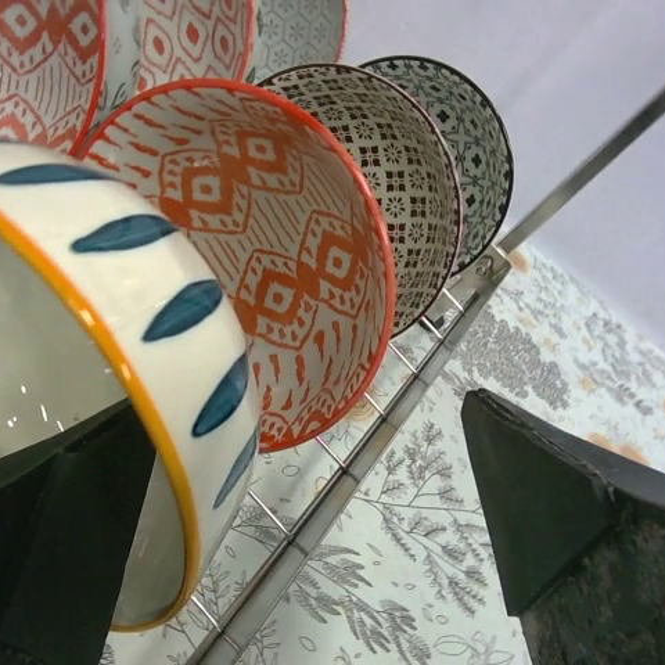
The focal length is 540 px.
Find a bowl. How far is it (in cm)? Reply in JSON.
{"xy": [276, 207], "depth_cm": 20.2}
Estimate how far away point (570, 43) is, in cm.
48.1
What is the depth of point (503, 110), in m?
0.531
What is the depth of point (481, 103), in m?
0.252
